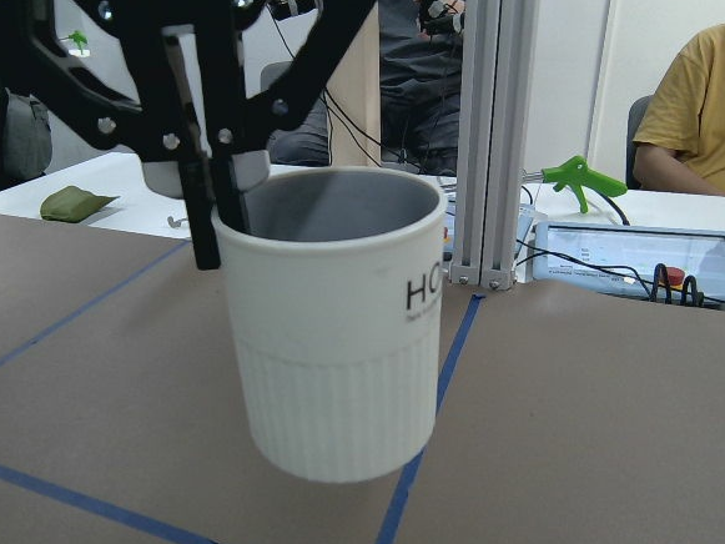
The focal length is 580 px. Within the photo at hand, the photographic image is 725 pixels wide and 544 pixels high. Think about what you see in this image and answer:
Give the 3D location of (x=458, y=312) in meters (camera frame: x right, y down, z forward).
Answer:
(0.098, 0.041, 0.588)

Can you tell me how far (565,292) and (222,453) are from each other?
0.393m

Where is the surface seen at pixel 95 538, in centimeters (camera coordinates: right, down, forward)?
(-16.6, 16.6, 35.4)

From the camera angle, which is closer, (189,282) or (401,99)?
(189,282)

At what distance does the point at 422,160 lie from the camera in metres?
1.569

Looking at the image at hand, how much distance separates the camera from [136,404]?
1.545 feet

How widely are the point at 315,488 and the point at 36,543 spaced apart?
176mm

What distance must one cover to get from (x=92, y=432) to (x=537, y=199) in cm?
94.6

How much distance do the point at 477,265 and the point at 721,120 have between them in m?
1.079

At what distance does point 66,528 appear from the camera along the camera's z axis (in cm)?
36.1

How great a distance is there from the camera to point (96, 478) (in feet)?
1.309

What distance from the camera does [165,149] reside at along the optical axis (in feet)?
0.618

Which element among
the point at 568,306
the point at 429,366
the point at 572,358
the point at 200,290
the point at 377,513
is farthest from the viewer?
the point at 200,290

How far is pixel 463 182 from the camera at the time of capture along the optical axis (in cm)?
58.2

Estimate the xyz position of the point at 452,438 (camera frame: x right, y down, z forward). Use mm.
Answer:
(66, 123, 427)

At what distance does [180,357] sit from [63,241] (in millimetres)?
375

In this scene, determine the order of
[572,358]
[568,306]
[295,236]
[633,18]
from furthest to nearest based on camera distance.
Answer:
[633,18]
[568,306]
[572,358]
[295,236]

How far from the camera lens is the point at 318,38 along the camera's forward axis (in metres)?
0.177

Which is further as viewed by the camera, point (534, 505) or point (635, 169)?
point (635, 169)

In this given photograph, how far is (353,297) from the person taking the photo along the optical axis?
0.614 ft

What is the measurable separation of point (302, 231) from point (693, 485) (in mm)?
320

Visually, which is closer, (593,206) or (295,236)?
(295,236)

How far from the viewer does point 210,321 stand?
1.926 ft
